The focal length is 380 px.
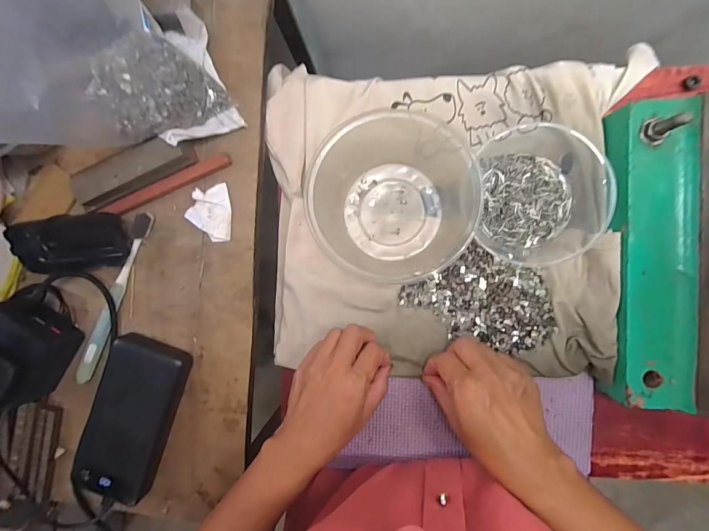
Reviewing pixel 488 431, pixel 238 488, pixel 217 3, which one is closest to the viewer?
pixel 488 431

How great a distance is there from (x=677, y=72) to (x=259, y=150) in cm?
40.7

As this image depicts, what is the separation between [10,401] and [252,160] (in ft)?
1.025

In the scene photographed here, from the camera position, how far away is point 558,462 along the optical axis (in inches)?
11.38

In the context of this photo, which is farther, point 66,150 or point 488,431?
point 66,150

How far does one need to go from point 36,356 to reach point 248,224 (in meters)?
0.218

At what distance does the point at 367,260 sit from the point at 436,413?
0.560 feet

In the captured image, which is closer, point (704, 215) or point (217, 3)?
point (704, 215)

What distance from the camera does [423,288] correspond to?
0.373 m

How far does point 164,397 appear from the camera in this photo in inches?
13.95

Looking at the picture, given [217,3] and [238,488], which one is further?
[217,3]

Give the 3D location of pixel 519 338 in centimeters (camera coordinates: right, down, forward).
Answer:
(15.6, 7.0, 35.6)

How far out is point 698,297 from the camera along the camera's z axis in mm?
300

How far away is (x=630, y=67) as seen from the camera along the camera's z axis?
360 millimetres

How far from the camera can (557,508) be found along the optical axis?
0.922ft

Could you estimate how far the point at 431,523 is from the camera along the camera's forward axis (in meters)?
0.269

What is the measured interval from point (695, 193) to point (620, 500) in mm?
1172

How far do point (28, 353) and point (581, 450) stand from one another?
1.703ft

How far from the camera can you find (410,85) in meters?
0.384

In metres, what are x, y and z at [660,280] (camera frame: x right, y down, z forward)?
(0.253, 0.012, 0.311)

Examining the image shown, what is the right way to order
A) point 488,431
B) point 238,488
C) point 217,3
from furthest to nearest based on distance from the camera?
point 217,3 → point 238,488 → point 488,431

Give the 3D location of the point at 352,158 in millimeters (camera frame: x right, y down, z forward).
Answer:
(-2, -105, 368)

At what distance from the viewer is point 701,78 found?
0.359 meters
